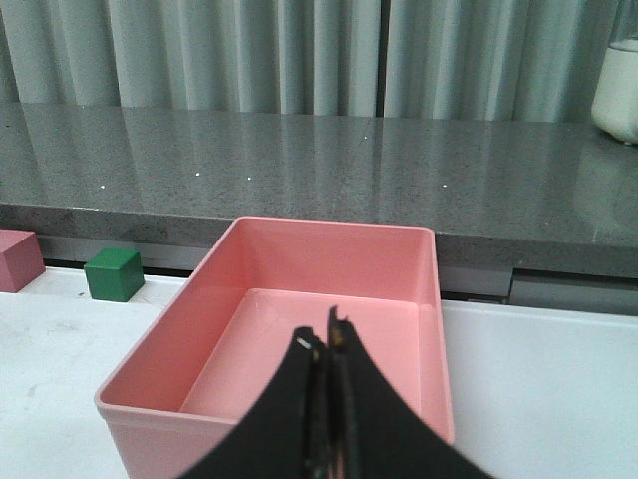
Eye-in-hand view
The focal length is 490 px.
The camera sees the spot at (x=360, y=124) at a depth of 1089mm.
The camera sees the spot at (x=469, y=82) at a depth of 1134mm.
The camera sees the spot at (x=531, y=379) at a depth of 492mm.
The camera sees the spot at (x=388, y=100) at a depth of 1162mm.
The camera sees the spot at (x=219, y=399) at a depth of 461mm.
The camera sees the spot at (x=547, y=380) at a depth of 491mm.
